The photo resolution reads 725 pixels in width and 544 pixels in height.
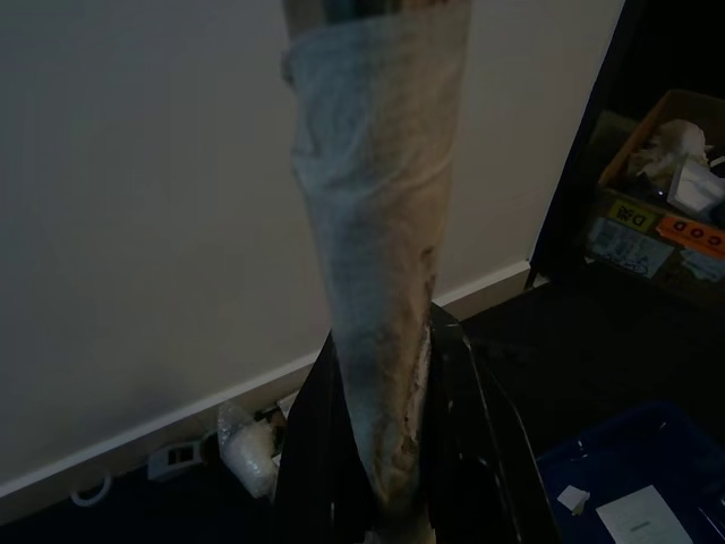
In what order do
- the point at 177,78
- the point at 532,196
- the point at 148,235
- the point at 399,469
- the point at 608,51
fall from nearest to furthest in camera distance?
the point at 399,469
the point at 177,78
the point at 148,235
the point at 608,51
the point at 532,196

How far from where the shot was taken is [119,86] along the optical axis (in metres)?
0.362

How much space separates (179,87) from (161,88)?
0.047 feet

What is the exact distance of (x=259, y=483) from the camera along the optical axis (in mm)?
611

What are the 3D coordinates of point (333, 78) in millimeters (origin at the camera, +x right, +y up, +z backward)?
(-4, 22, -53)

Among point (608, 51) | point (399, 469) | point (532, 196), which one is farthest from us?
point (532, 196)

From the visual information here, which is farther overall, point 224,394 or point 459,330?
point 224,394

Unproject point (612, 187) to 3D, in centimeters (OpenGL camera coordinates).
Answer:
(46.9, 15.6, -87.9)

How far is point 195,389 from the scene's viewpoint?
63.3 cm

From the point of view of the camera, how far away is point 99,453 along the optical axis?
1.983 ft

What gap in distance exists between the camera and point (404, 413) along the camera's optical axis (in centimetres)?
6.3

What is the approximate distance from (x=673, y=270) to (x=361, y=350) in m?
0.948

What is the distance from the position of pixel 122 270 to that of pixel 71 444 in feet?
0.954

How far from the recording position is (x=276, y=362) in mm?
677

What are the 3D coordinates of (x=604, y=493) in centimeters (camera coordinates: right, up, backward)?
(31.7, -30.2, -61.2)

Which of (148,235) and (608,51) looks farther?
(608,51)

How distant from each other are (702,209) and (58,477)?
108.1cm

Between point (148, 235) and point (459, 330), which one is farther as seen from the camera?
point (148, 235)

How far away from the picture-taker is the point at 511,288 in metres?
0.847

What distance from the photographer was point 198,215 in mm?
465

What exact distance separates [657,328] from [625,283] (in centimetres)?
10.4

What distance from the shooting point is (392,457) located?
2.51 inches

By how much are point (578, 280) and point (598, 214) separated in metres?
0.133
